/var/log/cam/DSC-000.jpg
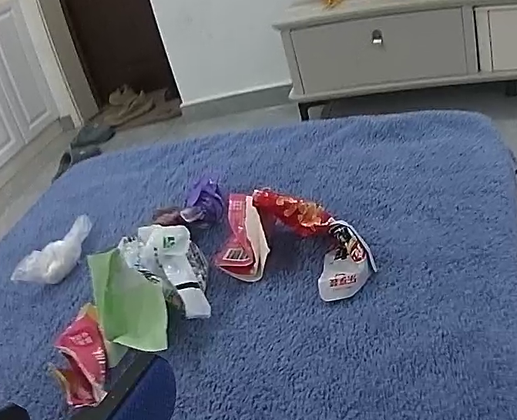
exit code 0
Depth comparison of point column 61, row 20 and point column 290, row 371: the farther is point column 61, row 20.
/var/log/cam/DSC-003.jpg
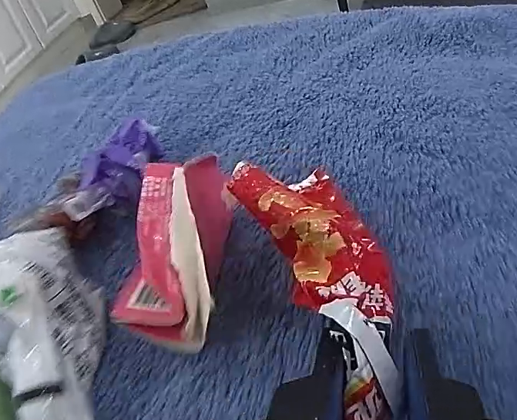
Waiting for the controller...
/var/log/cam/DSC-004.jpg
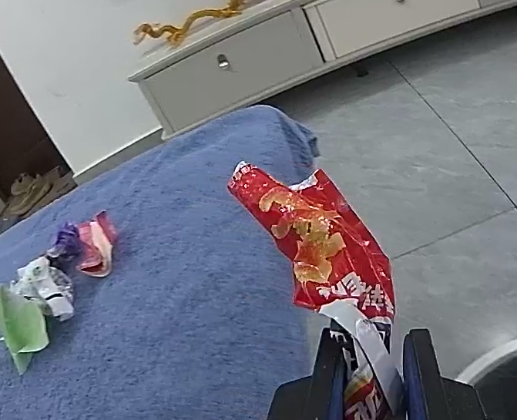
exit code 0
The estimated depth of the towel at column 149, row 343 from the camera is 0.34 metres.
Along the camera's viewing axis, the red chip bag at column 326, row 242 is 0.13 metres out.
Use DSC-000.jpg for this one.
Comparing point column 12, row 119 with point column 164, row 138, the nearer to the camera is point column 164, row 138.
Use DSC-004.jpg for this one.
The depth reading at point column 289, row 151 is 0.52 metres.
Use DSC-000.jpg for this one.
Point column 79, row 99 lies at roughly 2.82 metres from the camera.
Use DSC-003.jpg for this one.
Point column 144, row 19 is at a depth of 2.16 metres.
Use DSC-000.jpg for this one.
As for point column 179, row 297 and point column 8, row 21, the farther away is point column 8, row 21.
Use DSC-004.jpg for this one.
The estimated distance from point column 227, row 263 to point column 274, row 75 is 1.36 metres.
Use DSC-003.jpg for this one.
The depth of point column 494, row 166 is 0.17 metres.
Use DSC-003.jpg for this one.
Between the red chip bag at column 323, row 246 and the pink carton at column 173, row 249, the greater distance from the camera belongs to the pink carton.
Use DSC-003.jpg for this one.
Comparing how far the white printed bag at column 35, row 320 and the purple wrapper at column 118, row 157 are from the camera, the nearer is the white printed bag.
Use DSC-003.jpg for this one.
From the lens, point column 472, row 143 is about 0.18 metres away.
